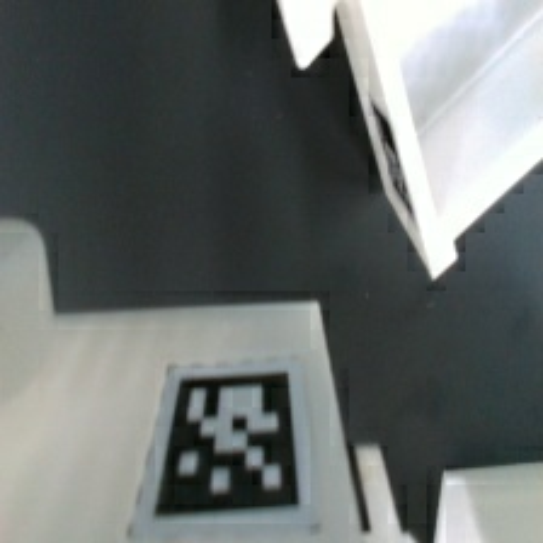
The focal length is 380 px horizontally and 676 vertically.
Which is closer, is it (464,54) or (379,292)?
(464,54)

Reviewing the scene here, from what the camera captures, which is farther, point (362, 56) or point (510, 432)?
point (510, 432)

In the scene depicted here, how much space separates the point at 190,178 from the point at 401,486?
13.3 cm

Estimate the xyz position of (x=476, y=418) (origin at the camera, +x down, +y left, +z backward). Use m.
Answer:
(0.041, -0.097, -0.185)

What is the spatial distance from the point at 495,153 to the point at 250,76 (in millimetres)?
83

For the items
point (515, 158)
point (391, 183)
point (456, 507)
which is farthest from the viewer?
point (456, 507)

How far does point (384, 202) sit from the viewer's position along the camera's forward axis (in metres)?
0.16

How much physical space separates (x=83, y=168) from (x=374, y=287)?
11.9cm

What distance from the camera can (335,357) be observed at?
0.17m

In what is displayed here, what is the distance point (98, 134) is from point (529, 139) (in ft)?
0.47

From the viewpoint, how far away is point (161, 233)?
0.15 metres

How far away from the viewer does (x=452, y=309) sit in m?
0.17

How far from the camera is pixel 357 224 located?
6.20 inches

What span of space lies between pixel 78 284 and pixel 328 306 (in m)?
0.10

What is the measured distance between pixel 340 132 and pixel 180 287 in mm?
74

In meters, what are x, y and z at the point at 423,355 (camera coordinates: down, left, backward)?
(0.023, -0.067, -0.175)

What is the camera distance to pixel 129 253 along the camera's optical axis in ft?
0.51

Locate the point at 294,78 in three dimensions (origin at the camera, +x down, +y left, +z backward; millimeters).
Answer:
(-39, -7, -142)

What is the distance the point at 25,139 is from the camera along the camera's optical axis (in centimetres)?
14.1

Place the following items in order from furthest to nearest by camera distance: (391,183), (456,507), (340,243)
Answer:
(456,507)
(340,243)
(391,183)

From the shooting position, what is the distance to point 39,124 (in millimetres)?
140

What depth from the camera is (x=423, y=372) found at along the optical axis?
17.7 cm

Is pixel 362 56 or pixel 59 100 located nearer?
pixel 362 56
